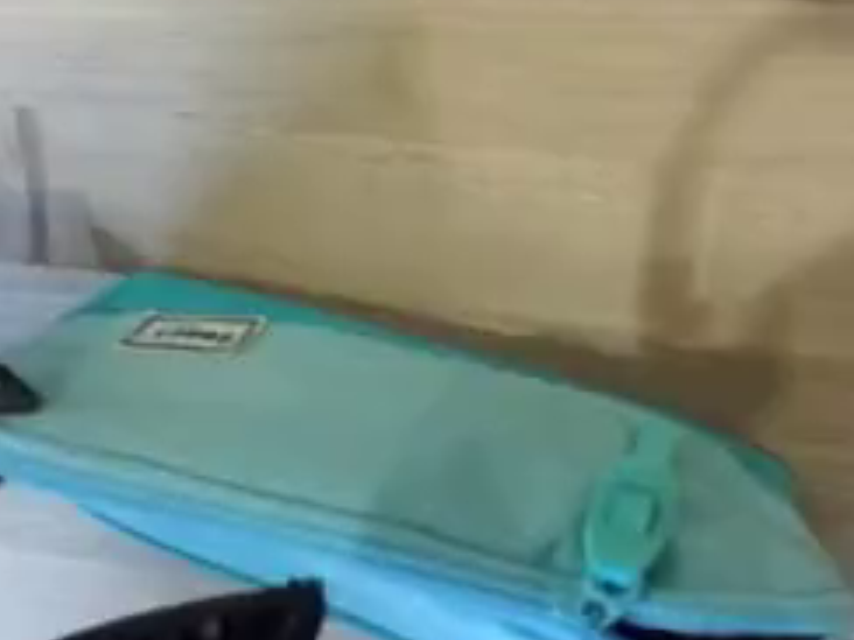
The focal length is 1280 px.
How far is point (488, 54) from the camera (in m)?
0.343
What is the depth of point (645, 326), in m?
0.353
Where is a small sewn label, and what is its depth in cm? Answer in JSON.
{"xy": [211, 337], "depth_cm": 33.3}
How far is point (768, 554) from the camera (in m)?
0.291
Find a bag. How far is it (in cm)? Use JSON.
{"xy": [547, 533], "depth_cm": 28.2}
